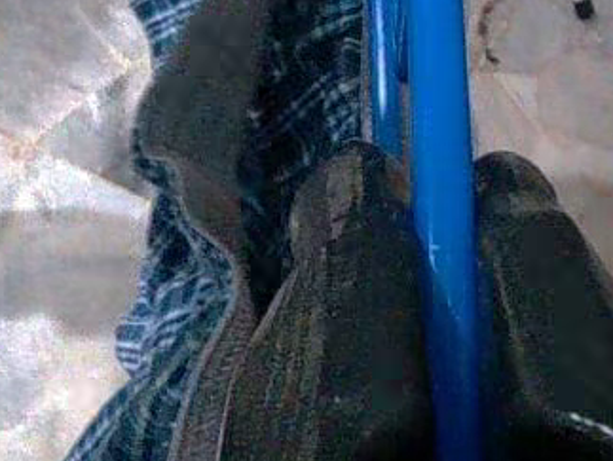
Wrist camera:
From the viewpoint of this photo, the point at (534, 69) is 917 mm away.
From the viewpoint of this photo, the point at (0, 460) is 722 mm away.
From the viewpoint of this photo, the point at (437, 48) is 82 mm away.
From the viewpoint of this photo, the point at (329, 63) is 153 mm away.
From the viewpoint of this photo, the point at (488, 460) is 64 mm away.
